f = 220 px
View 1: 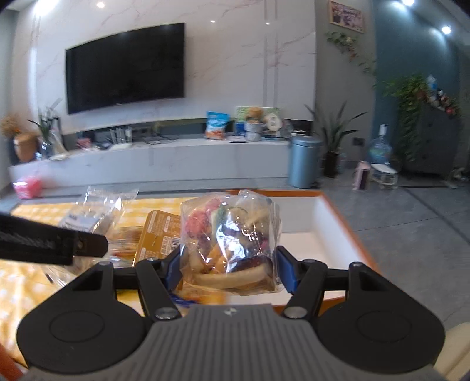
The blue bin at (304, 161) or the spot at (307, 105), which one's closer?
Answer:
blue bin at (304, 161)
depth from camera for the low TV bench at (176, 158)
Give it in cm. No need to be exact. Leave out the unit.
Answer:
177
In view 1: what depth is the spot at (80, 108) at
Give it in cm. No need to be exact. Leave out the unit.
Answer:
162
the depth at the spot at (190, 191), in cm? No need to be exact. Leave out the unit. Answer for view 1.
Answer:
167
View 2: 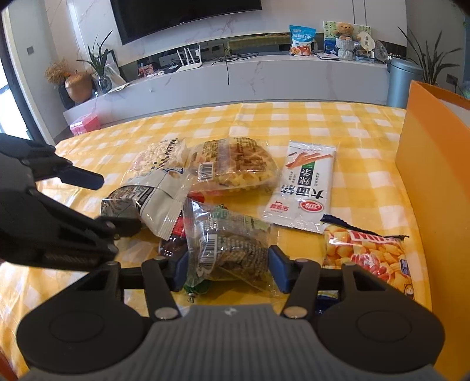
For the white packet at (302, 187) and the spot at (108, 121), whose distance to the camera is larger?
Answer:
spot at (108, 121)
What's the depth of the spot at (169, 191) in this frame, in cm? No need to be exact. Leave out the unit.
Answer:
20
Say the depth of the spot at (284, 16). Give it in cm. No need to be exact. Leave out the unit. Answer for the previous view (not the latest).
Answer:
146
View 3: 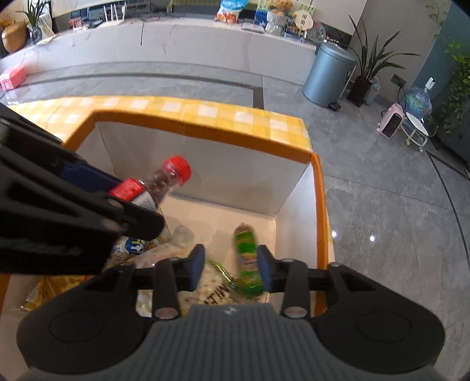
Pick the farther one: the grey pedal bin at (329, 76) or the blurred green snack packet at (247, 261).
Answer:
grey pedal bin
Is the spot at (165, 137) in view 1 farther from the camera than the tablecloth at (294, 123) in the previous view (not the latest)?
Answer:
Yes
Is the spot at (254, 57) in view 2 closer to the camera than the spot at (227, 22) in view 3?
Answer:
No
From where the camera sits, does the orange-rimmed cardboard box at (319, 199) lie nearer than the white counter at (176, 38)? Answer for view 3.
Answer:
Yes
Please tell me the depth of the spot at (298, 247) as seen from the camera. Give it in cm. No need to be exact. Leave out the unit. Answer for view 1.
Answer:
47
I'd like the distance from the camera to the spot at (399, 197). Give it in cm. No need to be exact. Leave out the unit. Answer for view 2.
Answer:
19
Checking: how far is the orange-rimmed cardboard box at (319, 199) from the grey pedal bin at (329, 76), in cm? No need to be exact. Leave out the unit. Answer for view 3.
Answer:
128
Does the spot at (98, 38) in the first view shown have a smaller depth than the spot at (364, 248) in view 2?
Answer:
No
